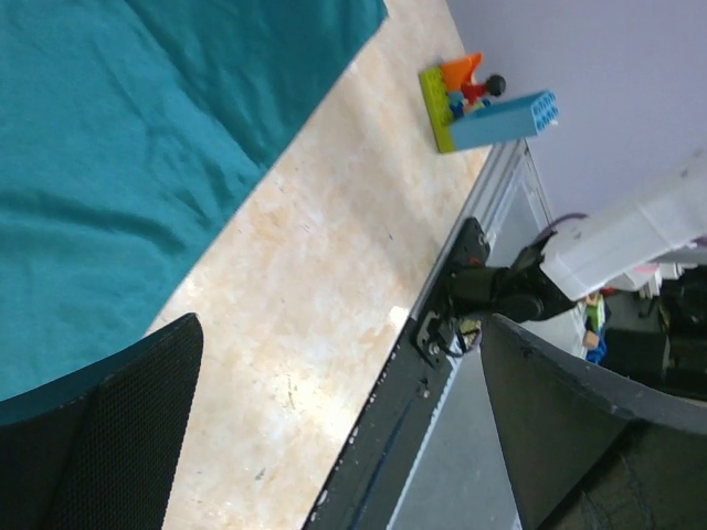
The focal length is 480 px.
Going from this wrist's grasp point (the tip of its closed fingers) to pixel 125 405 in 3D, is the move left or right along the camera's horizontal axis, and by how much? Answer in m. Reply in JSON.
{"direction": "left", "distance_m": 0.042}

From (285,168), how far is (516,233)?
0.47m

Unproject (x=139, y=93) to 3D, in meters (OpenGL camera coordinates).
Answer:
(-0.137, 0.110, -0.301)

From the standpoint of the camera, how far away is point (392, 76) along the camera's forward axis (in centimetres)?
50.2

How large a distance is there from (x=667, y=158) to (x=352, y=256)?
51.9cm

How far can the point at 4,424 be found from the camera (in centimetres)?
6.6

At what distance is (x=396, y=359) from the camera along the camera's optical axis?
0.52 metres

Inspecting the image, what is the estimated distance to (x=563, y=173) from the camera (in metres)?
0.78

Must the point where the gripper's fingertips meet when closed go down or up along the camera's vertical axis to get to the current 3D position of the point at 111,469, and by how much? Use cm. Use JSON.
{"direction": "down", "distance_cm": 2.0}

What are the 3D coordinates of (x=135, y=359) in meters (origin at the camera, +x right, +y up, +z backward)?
(-0.048, -0.021, -0.103)

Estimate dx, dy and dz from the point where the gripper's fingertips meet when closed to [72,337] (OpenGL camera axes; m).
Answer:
(-0.162, -0.023, -0.126)

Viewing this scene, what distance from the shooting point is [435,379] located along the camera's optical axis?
22.77 inches

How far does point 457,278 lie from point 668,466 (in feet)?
1.70

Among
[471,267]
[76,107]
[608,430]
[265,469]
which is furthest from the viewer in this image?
[471,267]

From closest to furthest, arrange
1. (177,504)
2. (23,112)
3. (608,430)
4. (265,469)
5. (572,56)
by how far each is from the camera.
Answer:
(608,430)
(23,112)
(177,504)
(265,469)
(572,56)

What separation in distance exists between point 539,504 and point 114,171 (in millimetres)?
288

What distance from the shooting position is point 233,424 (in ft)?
1.20

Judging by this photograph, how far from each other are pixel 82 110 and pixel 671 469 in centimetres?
31.6

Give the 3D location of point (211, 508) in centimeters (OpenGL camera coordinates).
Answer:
(-10.7, -18.3, -35.3)

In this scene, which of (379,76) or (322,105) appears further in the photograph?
(379,76)

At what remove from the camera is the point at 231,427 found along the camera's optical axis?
0.36 meters

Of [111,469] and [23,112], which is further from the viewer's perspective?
[23,112]

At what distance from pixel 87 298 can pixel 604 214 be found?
1.373 feet

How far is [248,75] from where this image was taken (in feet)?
1.19

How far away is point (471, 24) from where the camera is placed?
2.038ft

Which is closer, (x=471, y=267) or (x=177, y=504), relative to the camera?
(x=177, y=504)

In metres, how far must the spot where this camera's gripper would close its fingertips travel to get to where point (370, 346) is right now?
0.35
